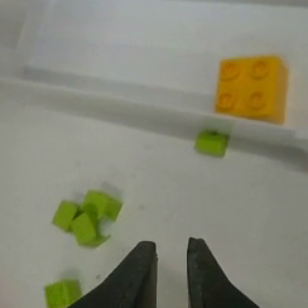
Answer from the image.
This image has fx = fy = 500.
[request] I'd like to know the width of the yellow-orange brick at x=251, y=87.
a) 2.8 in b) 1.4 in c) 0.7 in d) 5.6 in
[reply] b
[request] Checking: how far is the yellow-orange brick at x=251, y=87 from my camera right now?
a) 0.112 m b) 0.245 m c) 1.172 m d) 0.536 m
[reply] b
